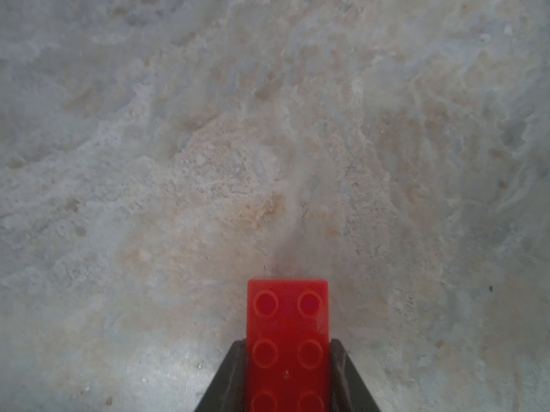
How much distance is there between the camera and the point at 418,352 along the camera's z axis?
0.121 metres

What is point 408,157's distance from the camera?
132mm

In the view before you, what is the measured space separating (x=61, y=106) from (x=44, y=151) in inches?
0.95

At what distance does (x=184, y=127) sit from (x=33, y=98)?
0.080 meters

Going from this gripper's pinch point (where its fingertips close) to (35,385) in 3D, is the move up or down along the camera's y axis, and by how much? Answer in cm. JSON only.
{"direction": "down", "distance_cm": 2.8}

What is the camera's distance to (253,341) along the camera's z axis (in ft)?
0.271

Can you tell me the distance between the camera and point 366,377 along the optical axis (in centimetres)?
11.9

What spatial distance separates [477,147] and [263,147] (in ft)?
0.419

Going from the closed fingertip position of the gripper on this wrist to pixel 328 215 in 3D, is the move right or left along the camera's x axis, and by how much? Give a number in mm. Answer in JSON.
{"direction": "right", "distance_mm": 25}

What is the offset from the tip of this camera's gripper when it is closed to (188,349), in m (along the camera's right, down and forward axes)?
(-0.049, 0.014, 0.026)

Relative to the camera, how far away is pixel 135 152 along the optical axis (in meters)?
0.130

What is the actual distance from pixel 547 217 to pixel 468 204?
5.0cm

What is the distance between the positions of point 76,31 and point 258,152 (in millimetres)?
119

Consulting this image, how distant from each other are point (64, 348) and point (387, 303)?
16.8cm

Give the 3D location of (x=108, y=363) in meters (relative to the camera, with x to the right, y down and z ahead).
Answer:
(-0.084, 0.074, 0.118)

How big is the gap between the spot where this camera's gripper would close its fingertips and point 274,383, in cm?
1.5

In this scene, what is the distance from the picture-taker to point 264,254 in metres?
0.125

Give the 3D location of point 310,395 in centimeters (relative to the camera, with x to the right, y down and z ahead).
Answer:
(1.2, 6.2, 7.7)

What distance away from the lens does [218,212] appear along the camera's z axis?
127mm

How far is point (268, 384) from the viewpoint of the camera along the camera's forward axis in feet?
0.258

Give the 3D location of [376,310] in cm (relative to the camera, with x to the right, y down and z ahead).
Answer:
(5.6, 5.4, 12.3)

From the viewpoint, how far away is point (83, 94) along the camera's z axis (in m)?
0.134
